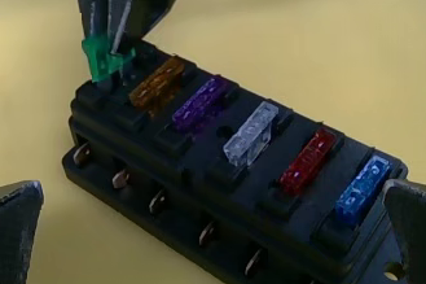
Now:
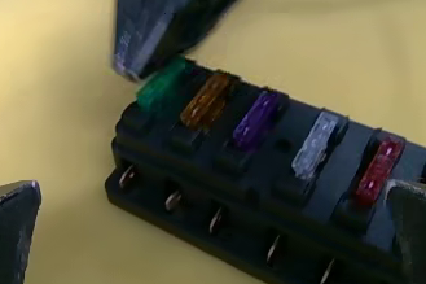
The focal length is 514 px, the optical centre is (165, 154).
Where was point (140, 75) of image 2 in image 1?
moved
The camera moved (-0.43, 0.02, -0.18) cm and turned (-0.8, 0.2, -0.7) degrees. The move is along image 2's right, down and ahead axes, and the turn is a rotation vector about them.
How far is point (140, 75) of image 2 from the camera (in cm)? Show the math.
Same point in image 1: it moved, so can't triangulate
Depth by eye: about 13.0 cm
